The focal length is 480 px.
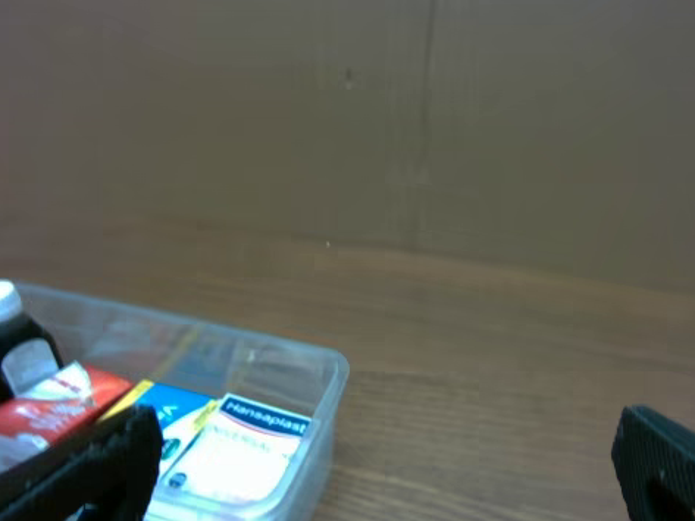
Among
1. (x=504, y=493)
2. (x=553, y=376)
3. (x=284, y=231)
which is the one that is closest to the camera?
(x=504, y=493)

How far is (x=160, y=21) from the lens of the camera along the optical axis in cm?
64.2

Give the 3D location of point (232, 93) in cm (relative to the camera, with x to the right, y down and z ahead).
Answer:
(-15.5, -22.8, 65.9)

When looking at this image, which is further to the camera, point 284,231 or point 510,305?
point 284,231

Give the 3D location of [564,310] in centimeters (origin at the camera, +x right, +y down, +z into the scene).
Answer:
(26.2, 6.0, 55.5)

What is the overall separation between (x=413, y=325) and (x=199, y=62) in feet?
1.486

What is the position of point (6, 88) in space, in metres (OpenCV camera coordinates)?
(-0.526, -0.267, 0.769)

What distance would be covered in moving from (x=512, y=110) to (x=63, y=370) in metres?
0.537

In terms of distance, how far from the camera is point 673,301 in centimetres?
56.8

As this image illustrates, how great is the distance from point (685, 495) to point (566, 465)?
0.344 metres

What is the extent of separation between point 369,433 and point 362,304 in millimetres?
194

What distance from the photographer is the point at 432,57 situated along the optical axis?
0.562 m

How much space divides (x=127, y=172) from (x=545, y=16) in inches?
25.15

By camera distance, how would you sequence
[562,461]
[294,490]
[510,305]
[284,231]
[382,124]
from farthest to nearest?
[284,231] > [382,124] > [510,305] > [562,461] > [294,490]

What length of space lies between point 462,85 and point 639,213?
10.74 inches

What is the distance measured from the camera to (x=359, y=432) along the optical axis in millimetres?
401

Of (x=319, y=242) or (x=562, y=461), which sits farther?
(x=319, y=242)

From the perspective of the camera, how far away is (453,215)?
64.3 centimetres

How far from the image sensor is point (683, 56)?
0.482 m

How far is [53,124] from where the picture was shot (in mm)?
774

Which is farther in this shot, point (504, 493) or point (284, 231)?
point (284, 231)

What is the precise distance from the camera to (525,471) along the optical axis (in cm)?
36.2

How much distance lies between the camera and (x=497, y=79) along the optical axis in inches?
21.67
